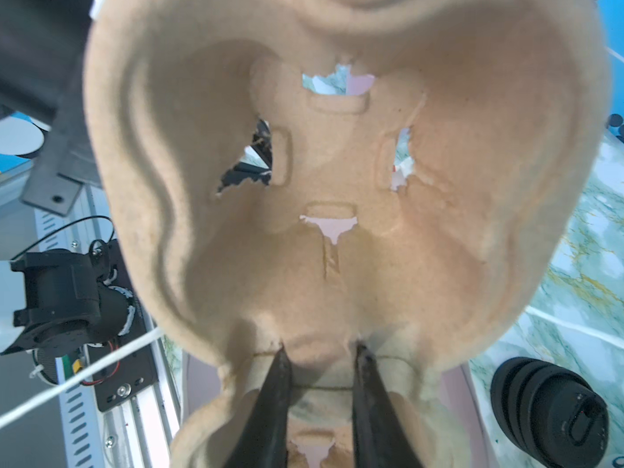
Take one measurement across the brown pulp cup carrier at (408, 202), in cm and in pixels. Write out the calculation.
True size ≈ 10.2 cm
Opposite edges: (108, 202), (576, 202)
Size in the image = 576 − 108 = 468 px
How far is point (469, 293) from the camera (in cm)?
8.2
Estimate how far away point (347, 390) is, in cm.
9.0
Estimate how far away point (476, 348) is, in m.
0.08
